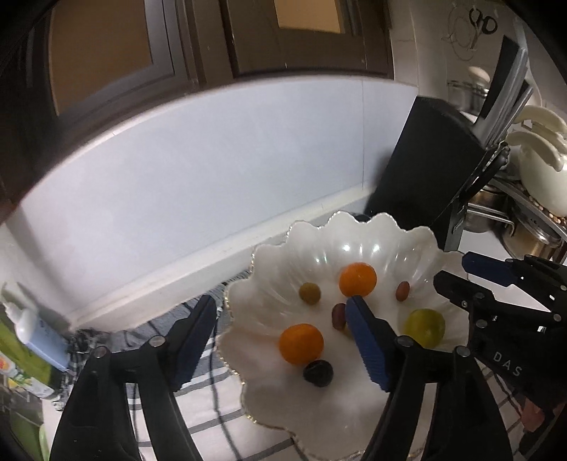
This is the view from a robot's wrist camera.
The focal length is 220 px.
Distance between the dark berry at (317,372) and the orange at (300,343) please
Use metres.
0.034 m.

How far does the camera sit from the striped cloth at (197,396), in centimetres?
18.7 cm.

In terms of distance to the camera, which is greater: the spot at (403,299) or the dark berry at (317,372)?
The spot at (403,299).

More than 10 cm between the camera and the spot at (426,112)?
Yes.

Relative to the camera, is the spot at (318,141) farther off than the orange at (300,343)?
Yes.

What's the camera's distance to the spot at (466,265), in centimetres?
13.9 cm.

